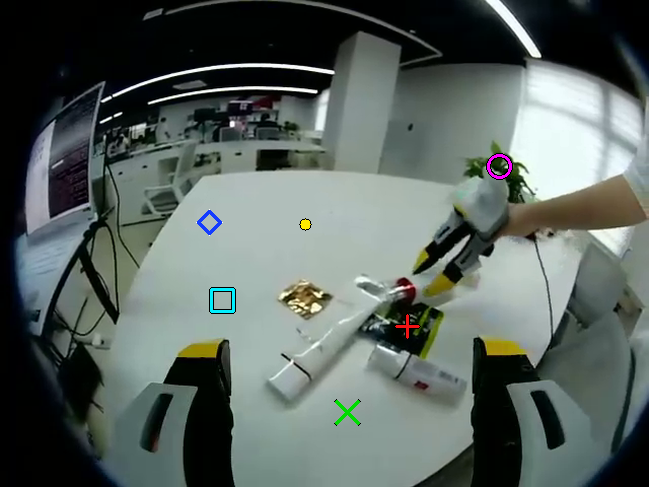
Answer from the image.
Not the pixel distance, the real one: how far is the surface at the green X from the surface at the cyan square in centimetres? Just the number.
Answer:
22.9
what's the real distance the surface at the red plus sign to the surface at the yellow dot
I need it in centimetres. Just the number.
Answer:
34.5
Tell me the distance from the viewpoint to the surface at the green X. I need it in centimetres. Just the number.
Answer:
17.5
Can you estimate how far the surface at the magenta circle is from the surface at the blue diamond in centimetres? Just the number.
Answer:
122.6
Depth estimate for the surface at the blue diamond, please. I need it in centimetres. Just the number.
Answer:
46.5
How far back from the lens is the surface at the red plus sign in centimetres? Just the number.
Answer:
28.6
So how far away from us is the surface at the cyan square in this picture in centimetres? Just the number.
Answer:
27.5
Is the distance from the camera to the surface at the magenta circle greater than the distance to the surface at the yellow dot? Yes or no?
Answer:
Yes.
